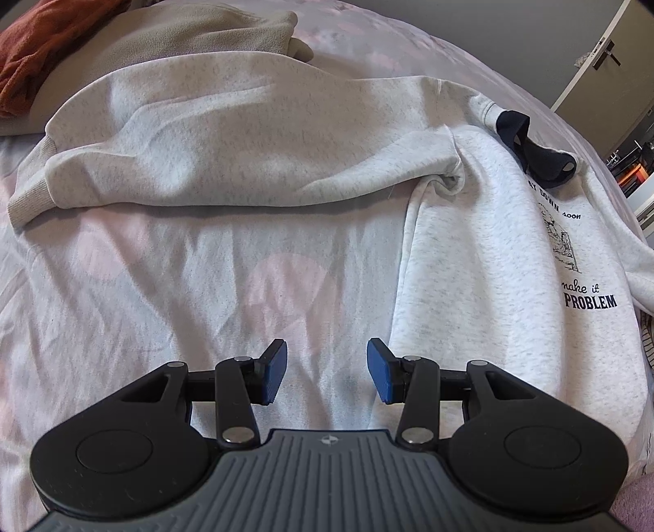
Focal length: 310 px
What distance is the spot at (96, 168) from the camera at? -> around 6.9 inches
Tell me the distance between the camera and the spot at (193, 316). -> around 7.3 inches
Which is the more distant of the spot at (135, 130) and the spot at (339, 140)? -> the spot at (339, 140)
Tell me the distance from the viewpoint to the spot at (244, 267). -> around 8.3 inches
